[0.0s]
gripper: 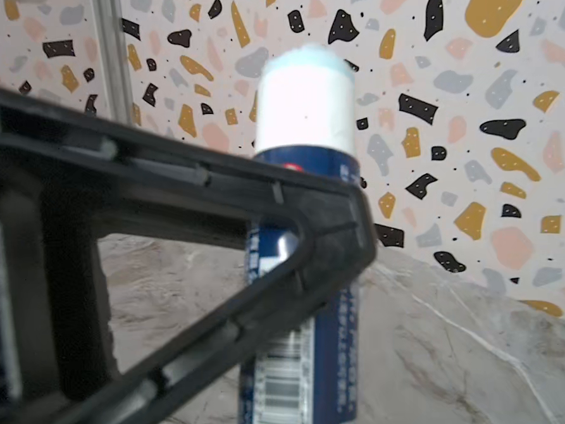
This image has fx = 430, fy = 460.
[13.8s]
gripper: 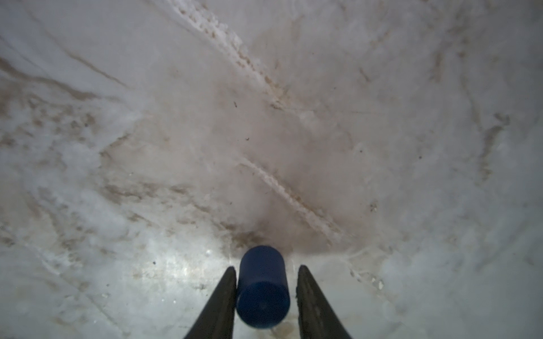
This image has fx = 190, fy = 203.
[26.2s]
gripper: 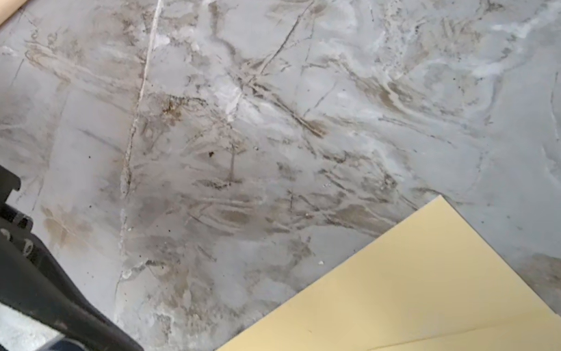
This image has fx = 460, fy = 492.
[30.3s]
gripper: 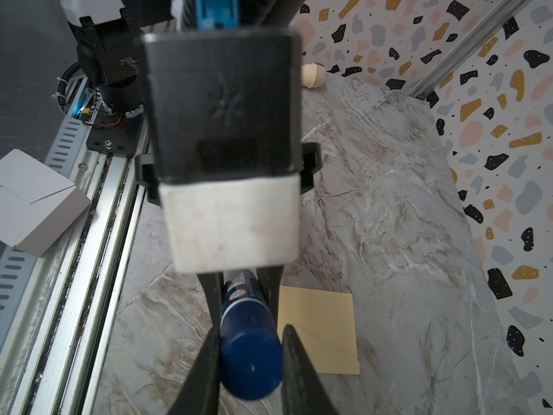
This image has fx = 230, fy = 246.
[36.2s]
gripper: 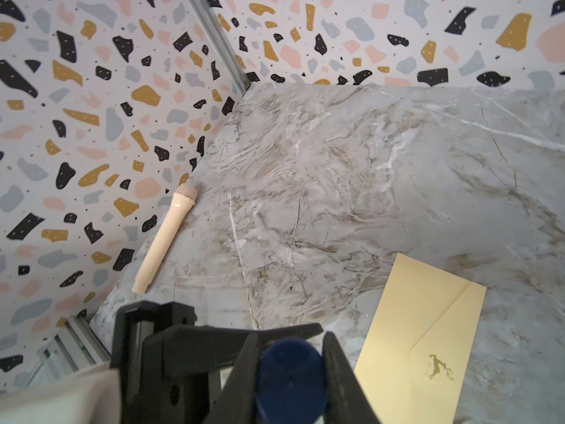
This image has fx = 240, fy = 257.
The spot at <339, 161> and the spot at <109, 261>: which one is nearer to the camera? The spot at <339, 161>.
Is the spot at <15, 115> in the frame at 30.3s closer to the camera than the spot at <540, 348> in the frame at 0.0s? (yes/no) Yes.
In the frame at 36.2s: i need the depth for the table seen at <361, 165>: Approximately 18 inches.
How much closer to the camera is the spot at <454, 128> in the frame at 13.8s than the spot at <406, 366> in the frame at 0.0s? 15 inches.
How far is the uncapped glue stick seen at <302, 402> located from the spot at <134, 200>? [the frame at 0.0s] Approximately 2 inches.
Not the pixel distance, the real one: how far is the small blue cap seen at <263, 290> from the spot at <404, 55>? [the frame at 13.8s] Approximately 5 inches.
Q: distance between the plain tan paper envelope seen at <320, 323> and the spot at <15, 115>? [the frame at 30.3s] Approximately 23 inches.
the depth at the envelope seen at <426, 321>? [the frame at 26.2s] Approximately 14 inches.
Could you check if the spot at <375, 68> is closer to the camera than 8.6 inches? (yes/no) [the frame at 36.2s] No.
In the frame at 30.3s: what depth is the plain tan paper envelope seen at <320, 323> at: Approximately 15 inches.
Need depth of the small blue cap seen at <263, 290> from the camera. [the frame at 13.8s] Approximately 3 inches.
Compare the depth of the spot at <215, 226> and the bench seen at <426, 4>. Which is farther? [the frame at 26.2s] The bench seen at <426, 4>.
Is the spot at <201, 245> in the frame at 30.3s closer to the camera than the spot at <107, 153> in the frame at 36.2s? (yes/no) Yes.
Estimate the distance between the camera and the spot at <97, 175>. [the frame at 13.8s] Approximately 4 inches.
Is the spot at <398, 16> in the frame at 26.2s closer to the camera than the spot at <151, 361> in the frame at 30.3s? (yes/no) No.
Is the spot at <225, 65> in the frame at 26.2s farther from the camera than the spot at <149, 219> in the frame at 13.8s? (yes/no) Yes.
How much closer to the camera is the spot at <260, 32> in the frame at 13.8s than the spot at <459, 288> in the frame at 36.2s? 8 inches.
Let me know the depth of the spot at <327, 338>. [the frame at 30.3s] Approximately 15 inches.
